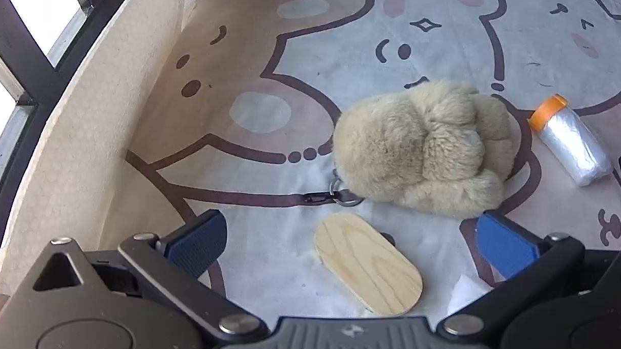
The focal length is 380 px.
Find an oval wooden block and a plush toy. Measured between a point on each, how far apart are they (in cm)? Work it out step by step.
Oval wooden block: pixel (351, 248), depth ≈ 26.7 cm
Plush toy: pixel (433, 147), depth ≈ 26.8 cm
Gap across the image ≈ 9.4 cm
Depth gap = 26.8 - 26.7 = 0.1 cm
Straight-line distance = √(gap across the image² + depth gap²) = √(9.4² + 0.1²) = 9.4 cm
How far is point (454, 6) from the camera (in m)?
0.465
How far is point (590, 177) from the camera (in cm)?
29.1
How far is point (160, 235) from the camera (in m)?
0.297
